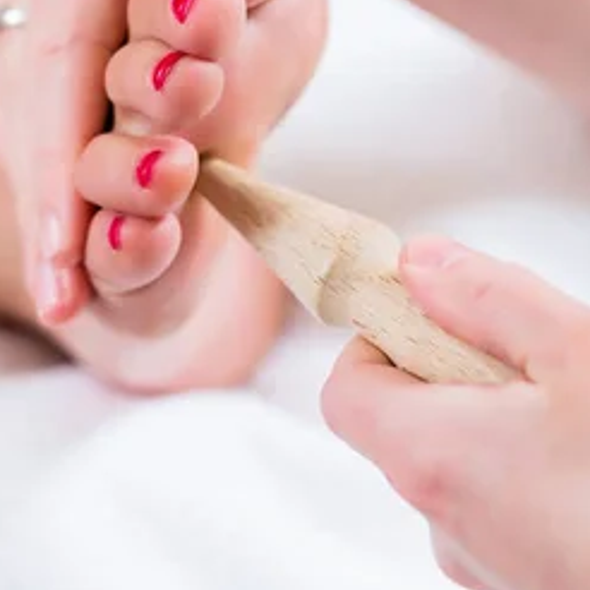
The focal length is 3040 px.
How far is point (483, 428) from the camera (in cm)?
61.6
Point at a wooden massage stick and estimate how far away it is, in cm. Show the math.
Location: (344, 274)
Edge pixels: (202, 164), (495, 384)
Size in pixels = sqrt((495 - 202)^2 + (384 - 164)^2) = 366 px
Real size ≈ 8.0 cm
Depth = focal length * real size / size in pixels = 3040 * 8.0 / 366 = 66.4 cm
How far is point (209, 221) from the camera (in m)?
0.73
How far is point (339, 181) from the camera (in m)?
0.82
